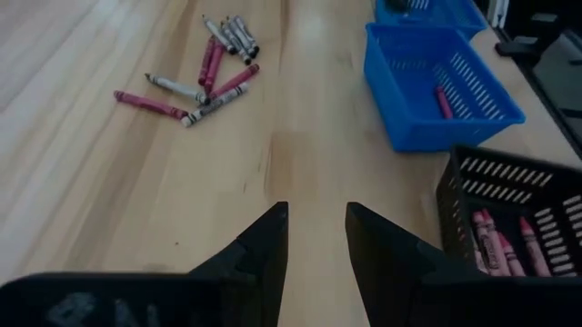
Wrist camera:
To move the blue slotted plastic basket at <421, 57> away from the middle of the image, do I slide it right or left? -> Right.
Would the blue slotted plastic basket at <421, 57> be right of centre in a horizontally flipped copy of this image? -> No.
